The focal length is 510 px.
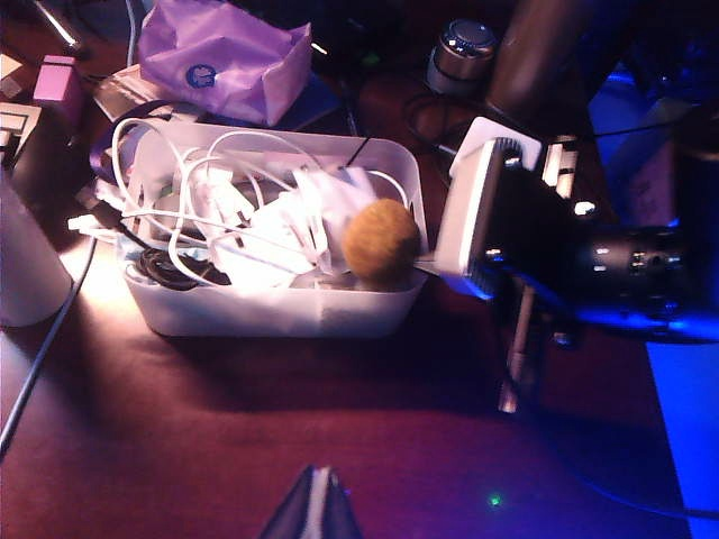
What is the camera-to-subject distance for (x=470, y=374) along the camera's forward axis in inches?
17.17

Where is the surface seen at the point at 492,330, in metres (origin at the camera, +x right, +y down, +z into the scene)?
(0.112, 0.054, 0.461)

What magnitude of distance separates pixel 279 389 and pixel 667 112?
55.8cm

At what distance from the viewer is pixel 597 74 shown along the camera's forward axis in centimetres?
87.3

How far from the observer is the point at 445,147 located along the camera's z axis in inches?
21.55

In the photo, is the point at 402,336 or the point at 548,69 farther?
the point at 548,69

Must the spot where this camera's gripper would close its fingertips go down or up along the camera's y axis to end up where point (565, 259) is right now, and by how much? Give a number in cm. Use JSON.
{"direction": "up", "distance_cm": 4.4}

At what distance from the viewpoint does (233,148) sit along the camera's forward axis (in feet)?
1.414

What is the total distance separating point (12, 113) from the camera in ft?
1.397

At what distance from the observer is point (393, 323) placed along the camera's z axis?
416 millimetres

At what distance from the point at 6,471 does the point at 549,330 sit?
0.368m

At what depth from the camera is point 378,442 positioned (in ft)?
1.295

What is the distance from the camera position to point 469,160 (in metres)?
0.243

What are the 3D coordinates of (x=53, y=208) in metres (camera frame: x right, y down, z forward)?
(-0.276, -0.055, 0.448)

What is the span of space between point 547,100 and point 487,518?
479mm

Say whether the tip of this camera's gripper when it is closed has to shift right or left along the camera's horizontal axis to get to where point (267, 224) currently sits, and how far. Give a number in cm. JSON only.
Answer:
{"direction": "left", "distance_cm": 6.7}

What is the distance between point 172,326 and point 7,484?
146 millimetres

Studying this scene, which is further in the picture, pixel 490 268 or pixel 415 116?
pixel 415 116

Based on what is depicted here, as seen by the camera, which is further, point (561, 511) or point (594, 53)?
point (594, 53)

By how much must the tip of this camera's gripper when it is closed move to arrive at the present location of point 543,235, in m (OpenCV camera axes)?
(0.095, -0.056, 0.158)

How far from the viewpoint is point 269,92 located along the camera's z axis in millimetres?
466

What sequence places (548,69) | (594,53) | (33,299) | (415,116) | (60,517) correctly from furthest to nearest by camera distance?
(594,53), (415,116), (548,69), (33,299), (60,517)

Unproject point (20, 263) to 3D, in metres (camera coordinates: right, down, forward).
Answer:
(-0.235, -0.005, 0.345)

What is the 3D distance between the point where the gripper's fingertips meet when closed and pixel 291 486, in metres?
0.303

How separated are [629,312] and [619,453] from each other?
0.719 feet

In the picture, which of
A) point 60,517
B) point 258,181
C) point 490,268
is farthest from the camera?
point 258,181

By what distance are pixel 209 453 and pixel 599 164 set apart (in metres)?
0.505
